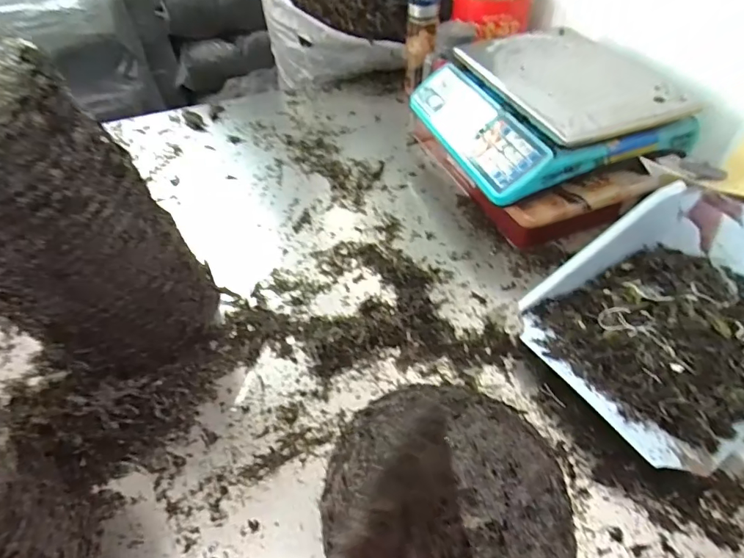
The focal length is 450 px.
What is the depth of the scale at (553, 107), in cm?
69.5
